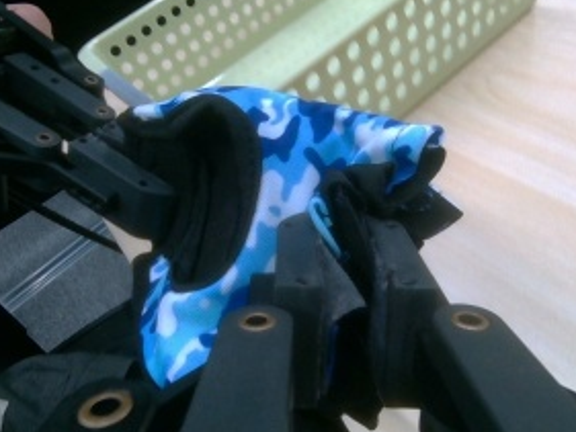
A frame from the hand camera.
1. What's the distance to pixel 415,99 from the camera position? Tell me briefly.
Estimated at 29.1 centimeters.
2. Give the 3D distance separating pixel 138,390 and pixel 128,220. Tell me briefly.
10.2 centimeters or so.
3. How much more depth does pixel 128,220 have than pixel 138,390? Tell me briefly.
I'd say 9.3 centimeters.
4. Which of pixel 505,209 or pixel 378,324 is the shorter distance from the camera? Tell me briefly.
Pixel 378,324, I think.
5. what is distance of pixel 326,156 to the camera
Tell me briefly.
9.6 centimeters, roughly.
